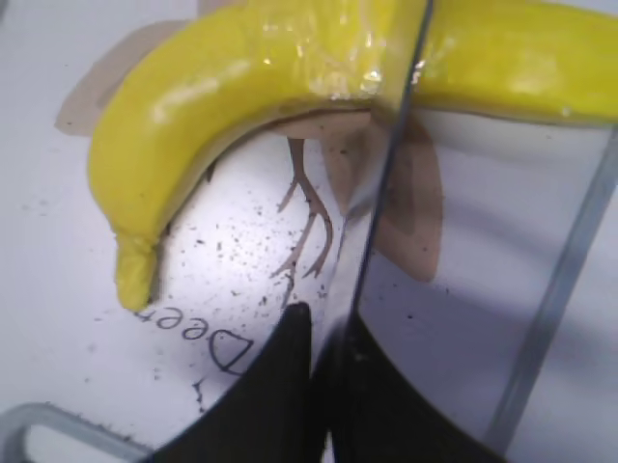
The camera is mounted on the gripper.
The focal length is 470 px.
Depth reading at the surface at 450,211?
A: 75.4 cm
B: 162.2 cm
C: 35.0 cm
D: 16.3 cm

D: 16.3 cm

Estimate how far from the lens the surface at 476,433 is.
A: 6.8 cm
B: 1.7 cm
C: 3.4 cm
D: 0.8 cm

A: 6.8 cm

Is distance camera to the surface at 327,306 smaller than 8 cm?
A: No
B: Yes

A: No

